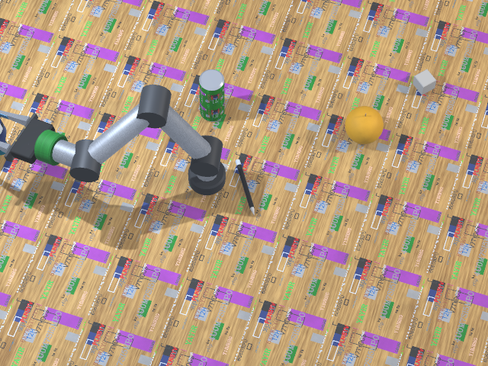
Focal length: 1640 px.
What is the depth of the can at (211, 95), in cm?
356.5
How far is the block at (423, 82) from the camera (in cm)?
352.6
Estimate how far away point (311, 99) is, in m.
3.57
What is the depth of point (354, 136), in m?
3.47
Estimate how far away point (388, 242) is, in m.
3.40
